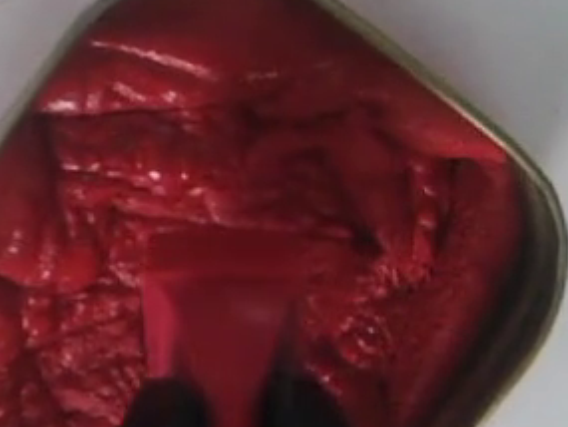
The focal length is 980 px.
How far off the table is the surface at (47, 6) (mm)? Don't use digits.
Zero millimetres

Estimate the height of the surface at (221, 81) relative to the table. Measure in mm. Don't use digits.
Thirty-two millimetres

